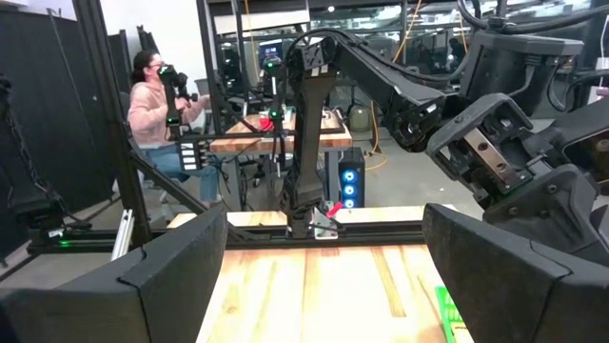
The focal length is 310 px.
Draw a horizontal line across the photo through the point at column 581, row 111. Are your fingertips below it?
Yes.
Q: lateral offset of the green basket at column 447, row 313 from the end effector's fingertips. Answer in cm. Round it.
Looks like 20 cm to the right.
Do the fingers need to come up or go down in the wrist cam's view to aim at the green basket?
Down, in the image.
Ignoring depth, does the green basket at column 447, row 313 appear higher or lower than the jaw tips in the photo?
In the photo, the green basket at column 447, row 313 appears lower than the jaw tips.
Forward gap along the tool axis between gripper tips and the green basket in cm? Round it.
About 26 cm, forward only.
